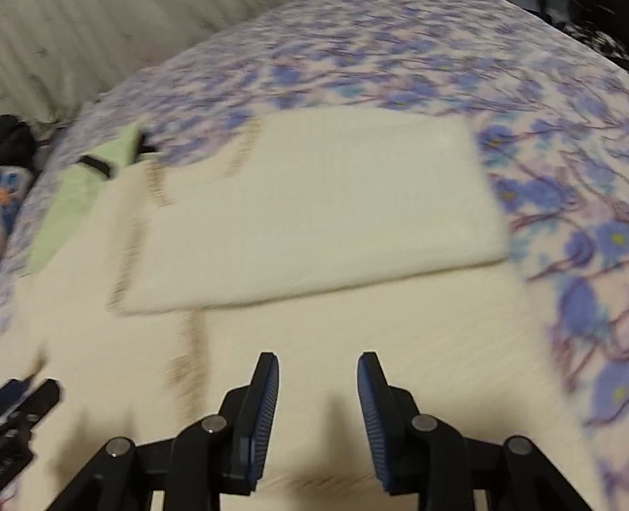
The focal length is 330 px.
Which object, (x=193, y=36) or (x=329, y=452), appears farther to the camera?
(x=193, y=36)

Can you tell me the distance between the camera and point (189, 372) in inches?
9.09

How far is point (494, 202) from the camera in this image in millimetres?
225

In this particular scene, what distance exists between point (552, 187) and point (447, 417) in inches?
8.79

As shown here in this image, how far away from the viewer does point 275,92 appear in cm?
48.1

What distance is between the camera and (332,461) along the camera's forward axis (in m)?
0.162

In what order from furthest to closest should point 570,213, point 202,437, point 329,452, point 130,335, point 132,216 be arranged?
1. point 132,216
2. point 130,335
3. point 570,213
4. point 329,452
5. point 202,437

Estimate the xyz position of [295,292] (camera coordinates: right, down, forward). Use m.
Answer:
(-0.015, 0.028, 0.247)

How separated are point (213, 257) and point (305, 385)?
0.157 metres

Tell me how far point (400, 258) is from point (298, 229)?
0.095 m

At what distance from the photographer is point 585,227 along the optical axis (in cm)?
20.1

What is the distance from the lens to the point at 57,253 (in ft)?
1.301

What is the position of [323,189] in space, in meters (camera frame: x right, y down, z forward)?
(0.008, -0.062, 0.302)

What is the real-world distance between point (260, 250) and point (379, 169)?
133mm

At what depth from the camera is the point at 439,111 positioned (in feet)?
1.121

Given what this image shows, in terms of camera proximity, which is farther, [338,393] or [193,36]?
[193,36]

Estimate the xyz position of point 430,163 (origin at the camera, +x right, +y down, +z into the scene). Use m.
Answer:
(0.106, -0.085, 0.279)

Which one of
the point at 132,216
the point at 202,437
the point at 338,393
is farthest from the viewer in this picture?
the point at 132,216

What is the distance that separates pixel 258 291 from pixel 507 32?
0.617m

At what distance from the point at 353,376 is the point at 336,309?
0.052 metres

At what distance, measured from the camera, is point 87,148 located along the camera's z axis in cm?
68.8

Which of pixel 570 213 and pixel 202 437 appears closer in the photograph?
pixel 202 437

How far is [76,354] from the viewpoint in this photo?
282mm
